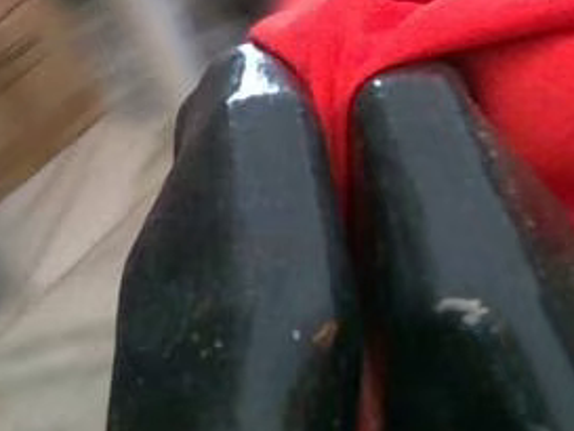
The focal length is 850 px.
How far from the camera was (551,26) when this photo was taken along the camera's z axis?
84 mm

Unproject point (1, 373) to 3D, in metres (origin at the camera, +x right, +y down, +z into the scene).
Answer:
(-0.324, 0.176, 0.969)

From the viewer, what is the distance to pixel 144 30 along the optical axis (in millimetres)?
1017

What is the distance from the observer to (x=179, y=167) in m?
0.07

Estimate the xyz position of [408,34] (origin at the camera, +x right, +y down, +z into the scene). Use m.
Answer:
(0.012, -0.017, 0.081)

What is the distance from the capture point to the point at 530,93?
0.08 m

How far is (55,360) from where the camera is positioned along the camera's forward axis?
966 millimetres

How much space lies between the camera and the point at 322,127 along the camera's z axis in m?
0.08

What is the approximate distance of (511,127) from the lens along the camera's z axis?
8.4cm

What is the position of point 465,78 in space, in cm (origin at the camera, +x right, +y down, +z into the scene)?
(1.8, -1.4, 8.5)

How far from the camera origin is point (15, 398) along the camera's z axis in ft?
3.11

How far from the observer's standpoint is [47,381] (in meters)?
0.95

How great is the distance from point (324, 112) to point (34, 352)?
3.154 feet
